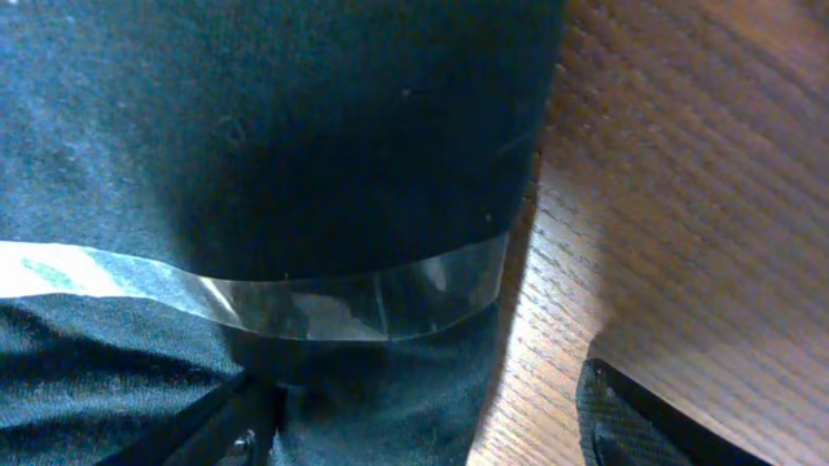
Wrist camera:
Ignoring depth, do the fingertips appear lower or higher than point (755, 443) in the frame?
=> higher
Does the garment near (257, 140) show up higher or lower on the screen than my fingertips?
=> higher
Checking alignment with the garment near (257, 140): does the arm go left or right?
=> left
